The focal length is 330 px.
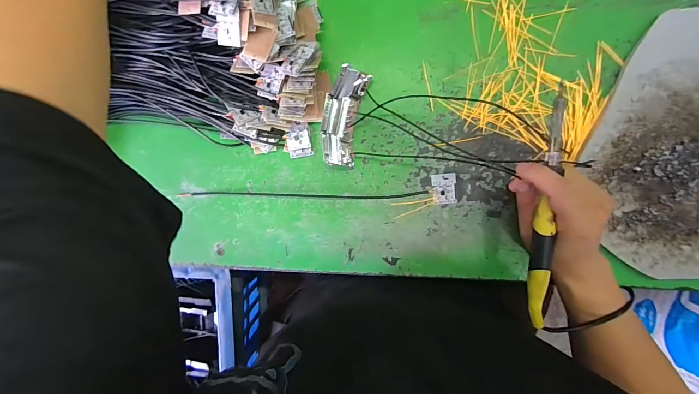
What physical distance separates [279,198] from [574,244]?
0.940 ft

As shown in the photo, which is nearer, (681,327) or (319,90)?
(319,90)

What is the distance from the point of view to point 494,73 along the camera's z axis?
0.34 m

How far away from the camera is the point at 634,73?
12.63 inches

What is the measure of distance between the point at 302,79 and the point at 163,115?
166 mm

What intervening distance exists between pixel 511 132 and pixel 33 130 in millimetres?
373

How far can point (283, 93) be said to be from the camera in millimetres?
327

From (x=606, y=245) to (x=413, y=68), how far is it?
267 mm

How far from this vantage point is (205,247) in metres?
0.39

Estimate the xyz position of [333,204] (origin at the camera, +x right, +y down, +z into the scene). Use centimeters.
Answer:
(-1.8, 0.8, 37.1)

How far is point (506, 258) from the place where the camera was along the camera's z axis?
1.175 feet

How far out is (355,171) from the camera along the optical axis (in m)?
0.36

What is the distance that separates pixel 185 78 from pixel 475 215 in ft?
1.10

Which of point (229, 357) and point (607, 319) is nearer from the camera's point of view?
point (607, 319)

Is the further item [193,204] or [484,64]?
[193,204]

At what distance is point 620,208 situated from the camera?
0.33 metres

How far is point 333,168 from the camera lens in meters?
0.36

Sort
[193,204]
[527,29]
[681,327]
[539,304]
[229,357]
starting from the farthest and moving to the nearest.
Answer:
[681,327] → [229,357] → [193,204] → [527,29] → [539,304]

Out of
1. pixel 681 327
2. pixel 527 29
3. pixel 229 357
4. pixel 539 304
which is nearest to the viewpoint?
pixel 539 304

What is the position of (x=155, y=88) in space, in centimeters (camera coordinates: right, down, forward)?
(-20.9, -11.7, 36.0)

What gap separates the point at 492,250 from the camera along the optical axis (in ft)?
1.18

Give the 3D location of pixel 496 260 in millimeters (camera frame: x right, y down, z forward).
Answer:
(159, 69, 361)

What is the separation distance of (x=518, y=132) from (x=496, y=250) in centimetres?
12.6
